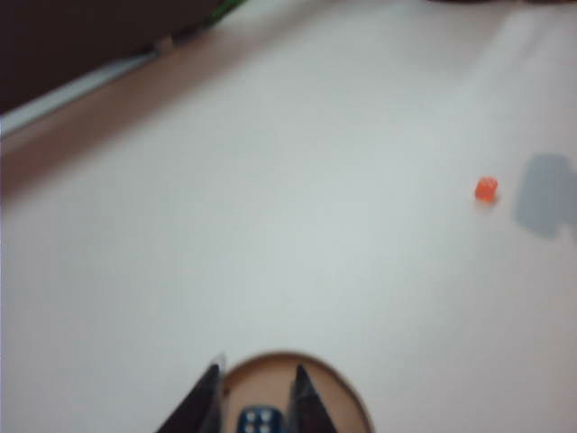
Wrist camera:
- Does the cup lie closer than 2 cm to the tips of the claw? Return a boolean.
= false
